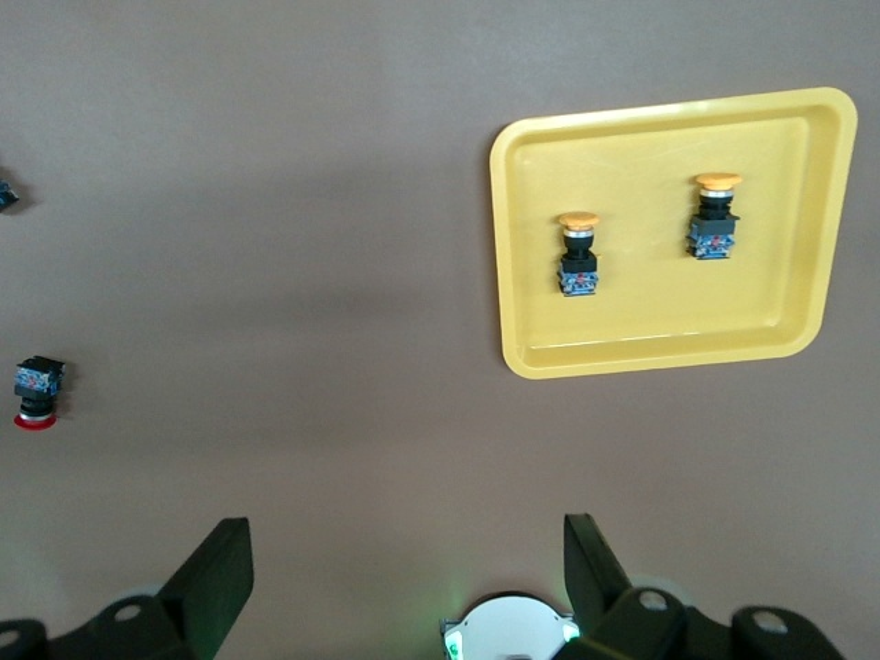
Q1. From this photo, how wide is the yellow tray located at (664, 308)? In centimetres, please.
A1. 33.5 centimetres or so.

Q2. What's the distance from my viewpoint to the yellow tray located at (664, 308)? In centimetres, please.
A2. I'd say 57.4 centimetres.

